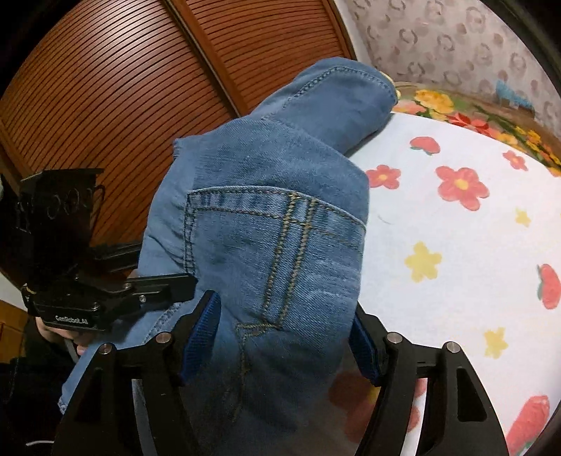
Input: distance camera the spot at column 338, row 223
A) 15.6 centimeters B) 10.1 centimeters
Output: B
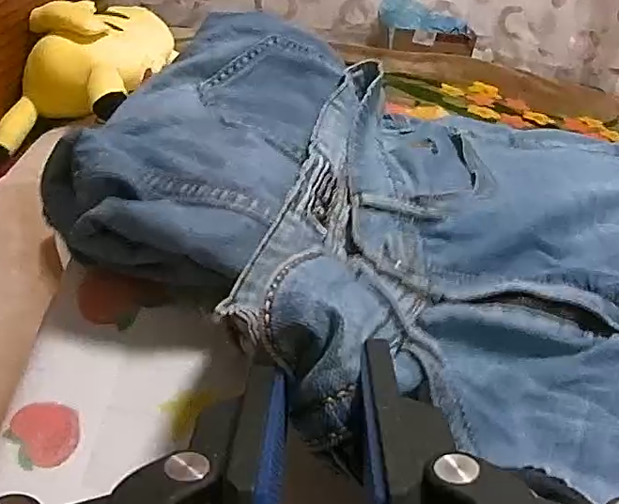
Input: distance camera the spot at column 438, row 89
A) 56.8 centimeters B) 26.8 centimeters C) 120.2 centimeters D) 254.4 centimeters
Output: C
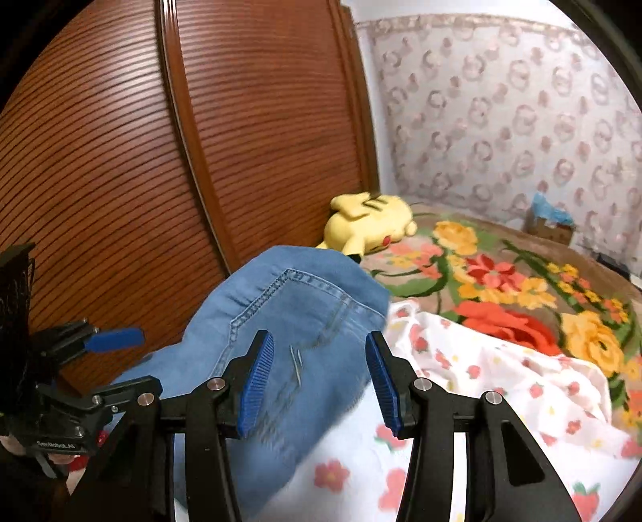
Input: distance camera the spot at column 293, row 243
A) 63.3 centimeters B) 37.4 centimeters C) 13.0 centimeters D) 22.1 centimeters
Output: A
